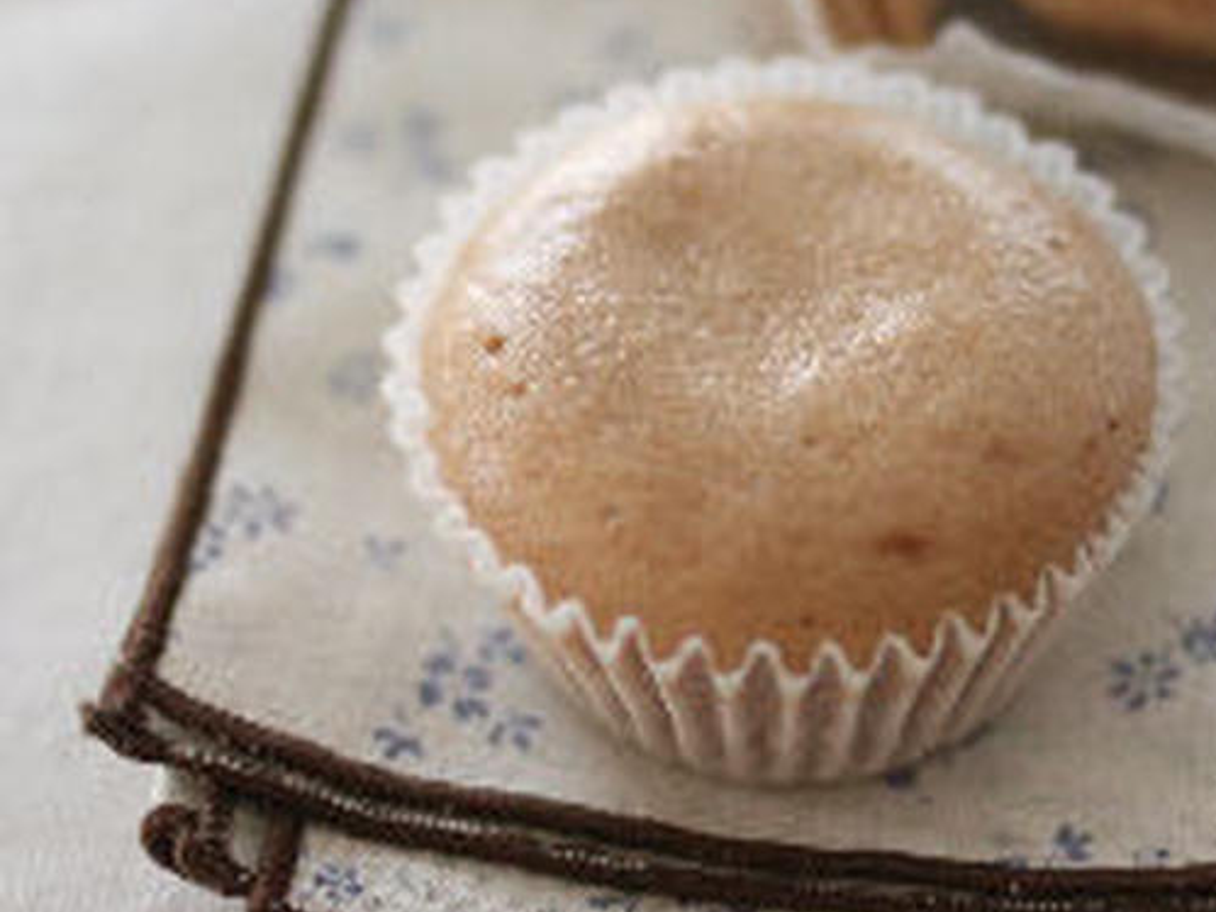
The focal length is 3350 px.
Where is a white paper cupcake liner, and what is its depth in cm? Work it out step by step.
Location: (763, 688)
Opposite edges: (763, 67), (800, 776)
Apparent span = √((800 − 763)² + (776 − 67)²) = 710 px
Real span ≈ 6.0 cm
Depth = focal length × real span / apparent span = 3350 × 6.0 / 710 = 28.3 cm
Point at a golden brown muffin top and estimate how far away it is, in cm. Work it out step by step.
Location: (788, 379)
Opposite edges: (422, 371), (1153, 386)
Apparent span = √((1153 − 422)² + (386 − 371)²) = 731 px
Real span ≈ 6.2 cm
Depth = focal length × real span / apparent span = 3350 × 6.2 / 731 = 28.4 cm
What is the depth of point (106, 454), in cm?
31.6
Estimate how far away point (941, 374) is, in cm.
28.1
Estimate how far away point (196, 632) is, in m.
0.294
